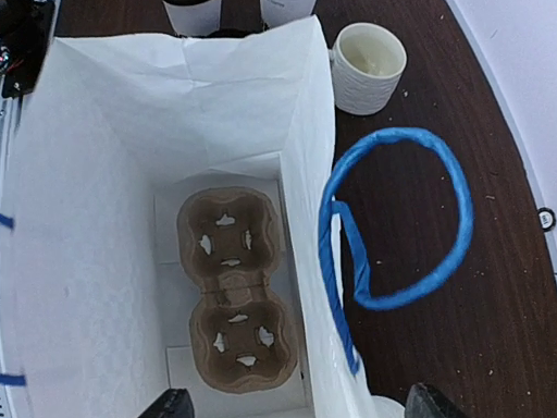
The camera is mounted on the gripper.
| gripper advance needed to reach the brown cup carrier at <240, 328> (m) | 0.25 |
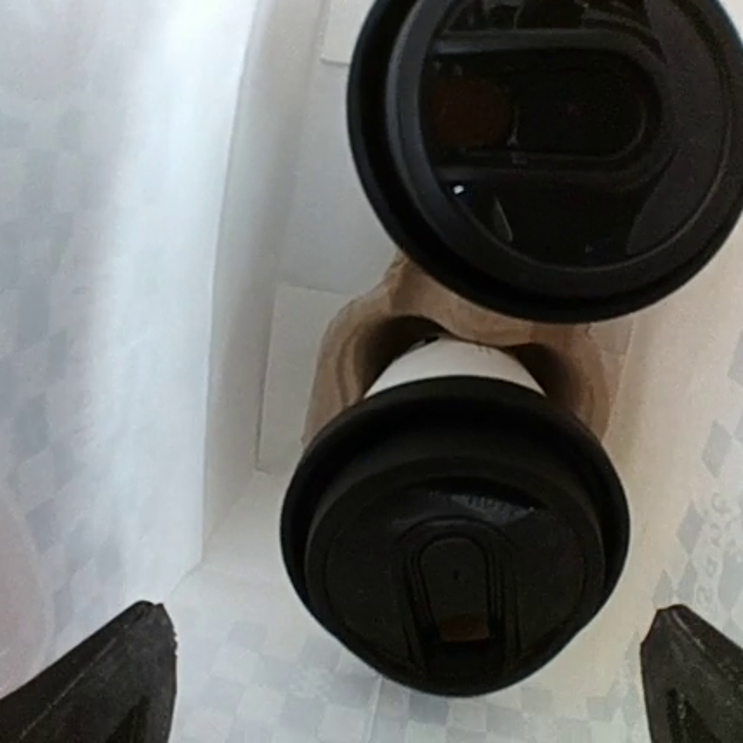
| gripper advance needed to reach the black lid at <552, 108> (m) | 0.04 |
